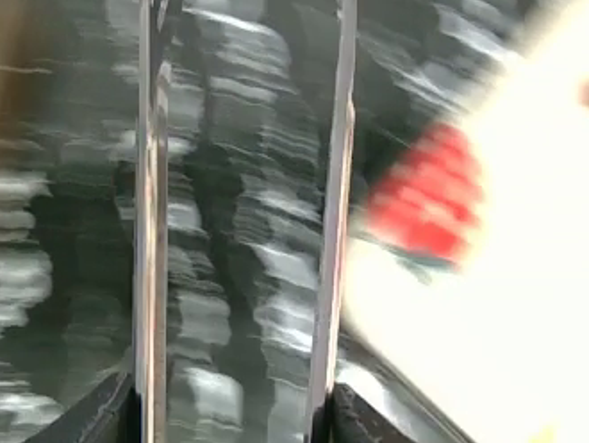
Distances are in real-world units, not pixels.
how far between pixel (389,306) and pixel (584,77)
About 16.6 cm
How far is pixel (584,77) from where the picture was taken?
About 40.5 cm
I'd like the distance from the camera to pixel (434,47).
About 40.6 cm
